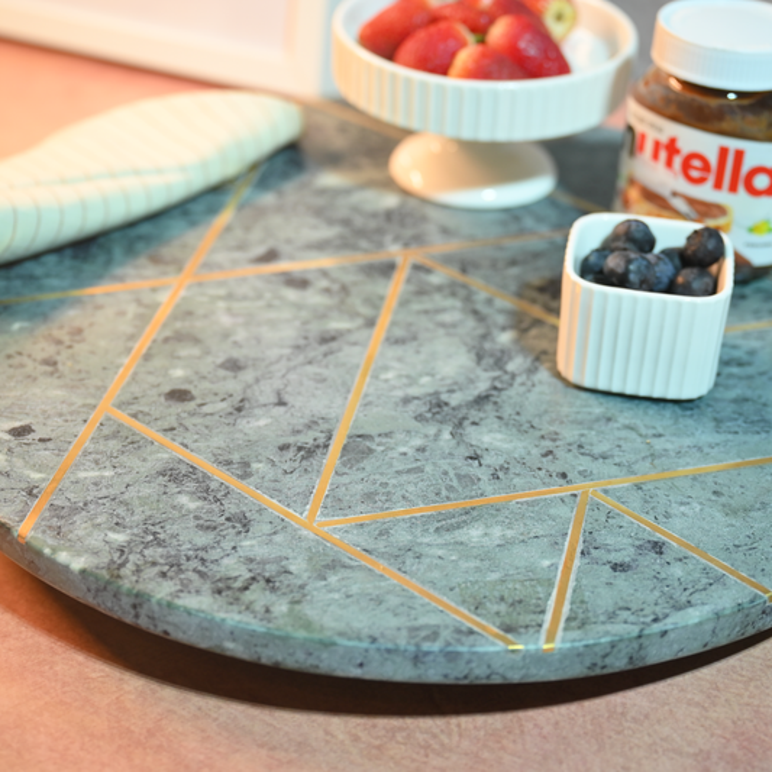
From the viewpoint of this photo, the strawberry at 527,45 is 0.63 m away.
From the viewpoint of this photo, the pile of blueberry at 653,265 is 0.55 m away.
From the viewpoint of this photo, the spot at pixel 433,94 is 0.63 m away.
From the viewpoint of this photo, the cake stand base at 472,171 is 0.69 m away.
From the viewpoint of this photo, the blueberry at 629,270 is 0.55 m away.
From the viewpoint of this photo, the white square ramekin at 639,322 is 0.55 m away.
